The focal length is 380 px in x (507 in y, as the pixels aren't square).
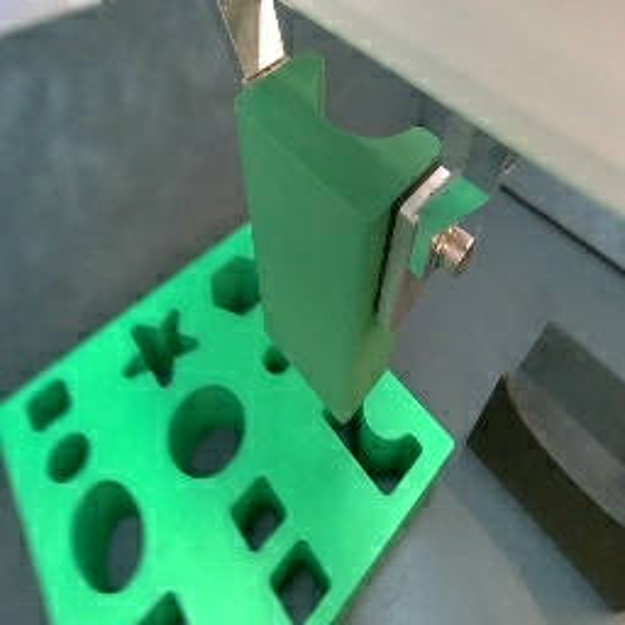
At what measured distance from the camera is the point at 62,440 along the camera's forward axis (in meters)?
0.26

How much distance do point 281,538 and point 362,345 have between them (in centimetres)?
12.7

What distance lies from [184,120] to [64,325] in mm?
180

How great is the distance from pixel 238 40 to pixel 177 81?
280 mm

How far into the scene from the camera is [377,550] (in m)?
0.22

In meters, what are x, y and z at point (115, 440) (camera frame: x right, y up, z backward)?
(-0.129, -0.064, -0.258)

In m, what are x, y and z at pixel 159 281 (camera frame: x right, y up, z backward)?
(-0.140, 0.024, -0.367)

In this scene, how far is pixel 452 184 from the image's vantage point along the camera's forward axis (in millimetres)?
105

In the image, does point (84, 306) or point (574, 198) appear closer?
point (84, 306)

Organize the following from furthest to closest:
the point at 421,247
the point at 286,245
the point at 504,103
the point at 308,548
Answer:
the point at 308,548
the point at 286,245
the point at 421,247
the point at 504,103

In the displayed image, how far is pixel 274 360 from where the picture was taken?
1.008 feet

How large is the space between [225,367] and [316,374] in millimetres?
126

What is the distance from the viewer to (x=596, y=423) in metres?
0.30

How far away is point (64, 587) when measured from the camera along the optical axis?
0.703ft

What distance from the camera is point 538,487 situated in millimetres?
263

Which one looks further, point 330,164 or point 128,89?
point 128,89

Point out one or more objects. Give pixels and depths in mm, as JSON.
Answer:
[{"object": "green board", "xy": [369, 526], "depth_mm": 231}]

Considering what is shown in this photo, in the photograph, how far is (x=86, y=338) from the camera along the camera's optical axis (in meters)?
0.34
